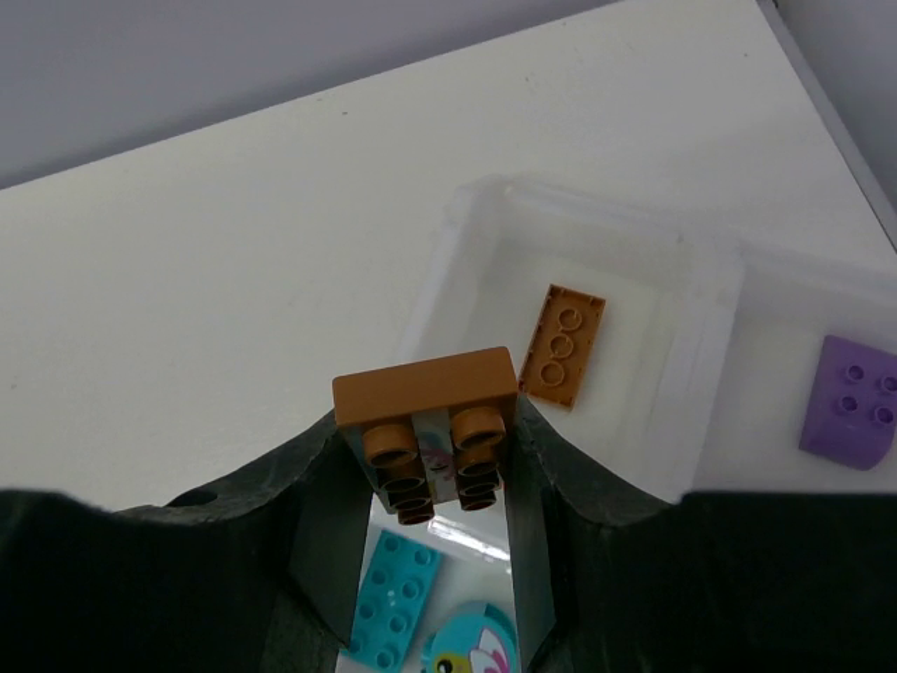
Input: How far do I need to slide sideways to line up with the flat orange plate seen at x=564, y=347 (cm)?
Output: Right by 6.1 cm
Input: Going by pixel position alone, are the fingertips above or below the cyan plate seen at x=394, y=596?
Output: Above
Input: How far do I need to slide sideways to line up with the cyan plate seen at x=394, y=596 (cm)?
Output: Left by 2.5 cm
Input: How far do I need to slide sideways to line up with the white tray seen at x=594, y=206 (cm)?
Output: Right by 7.5 cm
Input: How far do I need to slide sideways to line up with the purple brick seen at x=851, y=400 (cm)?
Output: Right by 19.3 cm
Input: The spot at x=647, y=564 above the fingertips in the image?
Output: No
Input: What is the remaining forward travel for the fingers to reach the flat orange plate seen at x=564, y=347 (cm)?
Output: 10.4 cm
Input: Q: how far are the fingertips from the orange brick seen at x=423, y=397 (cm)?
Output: 4.5 cm
